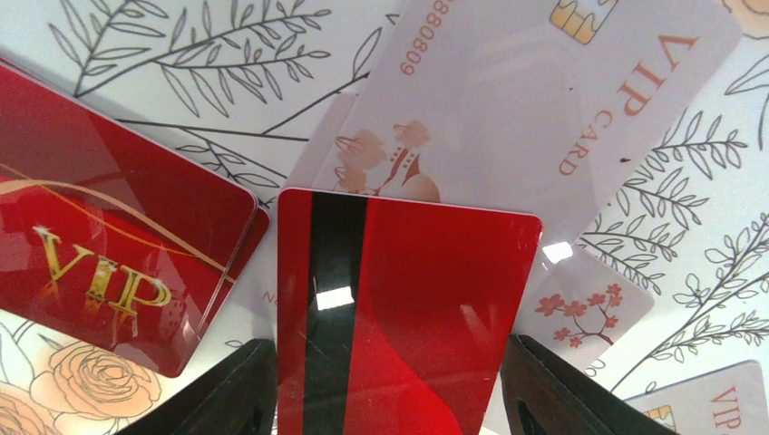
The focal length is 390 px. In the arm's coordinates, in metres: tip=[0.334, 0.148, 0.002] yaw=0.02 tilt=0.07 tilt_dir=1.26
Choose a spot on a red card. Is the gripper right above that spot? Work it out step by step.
Red card: at (404, 272)
Going straight down, the gripper lands at: (394, 359)
Gap right in the picture ≈ 0.003 m
Gap up in the picture ≈ 0.026 m
Picture right, in the arm's axes = (cos(yaw), sin(yaw)) = (cos(0.02), sin(0.02)) = (1.000, 0.020)
Picture up, in the arm's axes = (-sin(yaw), cos(yaw)) = (-0.020, 1.000)
Move = gap right * picture right + gap up * picture up = 0.003 * (1.000, 0.020) + 0.026 * (-0.020, 1.000) = (0.002, 0.026) m
Target = tip + move = (0.334, 0.148) + (0.002, 0.026) = (0.336, 0.174) m
Length of the move = sqrt(0.002^2 + 0.026^2) = 0.026 m
Lined up (within 0.02 m)? 0.026 >= 0.02, so no
